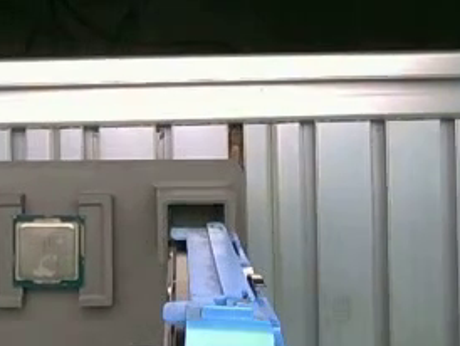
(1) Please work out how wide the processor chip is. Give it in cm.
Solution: Roughly 3.4cm
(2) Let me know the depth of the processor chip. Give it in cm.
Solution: Roughly 34.4cm
